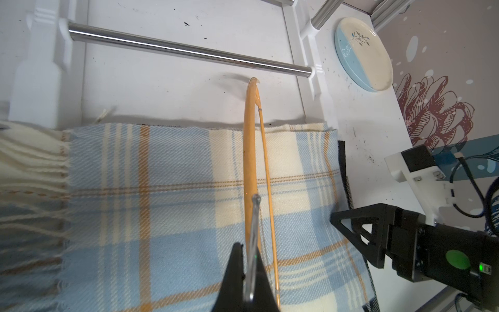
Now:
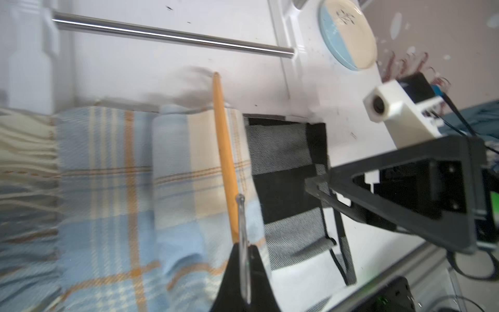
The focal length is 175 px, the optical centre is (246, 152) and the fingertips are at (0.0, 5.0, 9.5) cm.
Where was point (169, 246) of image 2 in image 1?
[184, 277]
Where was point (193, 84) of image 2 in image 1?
[207, 98]
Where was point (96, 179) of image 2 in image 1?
[108, 199]
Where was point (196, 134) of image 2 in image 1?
[215, 147]
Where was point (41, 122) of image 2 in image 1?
[53, 137]
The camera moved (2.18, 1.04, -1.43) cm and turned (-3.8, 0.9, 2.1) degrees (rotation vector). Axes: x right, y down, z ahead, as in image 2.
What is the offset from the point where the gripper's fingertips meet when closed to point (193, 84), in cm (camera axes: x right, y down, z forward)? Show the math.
Same point in image 1: (207, 98)
Lens distortion: small
With the camera's turn undone = (207, 98) rotated by (3.8, -0.9, -2.1) degrees = (201, 86)
Shift in x = 201 - 193 = 8 px, too small to triangulate
Estimated depth: about 27.7 cm
Right of the camera: about -8.3 cm
Down from the camera: about -10.1 cm
From the fingertips = (right, down, depth) - fingertips = (-8.3, -10.1, 27.7) - (0.0, 5.0, 9.5) = (-8.3, -15.1, 18.2) cm
Between the fingers? no
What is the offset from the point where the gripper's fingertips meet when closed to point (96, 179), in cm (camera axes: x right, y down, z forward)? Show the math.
Same point in image 1: (108, 199)
Lens distortion: small
With the camera's turn undone = (108, 199) rotated by (3.8, -0.9, -2.1) degrees = (107, 192)
Shift in y = 192 - 179 = 13 px
Pixels from centre = 192 - 152 = 40 px
Depth = (focal length * move down - pixels from centre * move ahead) / shift = (175 * 1.04 - 40 * (-1.43)) / 13 = (182 - (-57.2)) / 13 = 239.2 / 13 = 18.4 cm
Right of the camera: about -15.7 cm
Down from the camera: about 2.6 cm
From the fingertips = (right, down, depth) - fingertips = (-15.7, 2.6, 18.4) - (0.0, 5.0, 9.5) = (-15.7, -2.4, 8.9) cm
Between the fingers? no
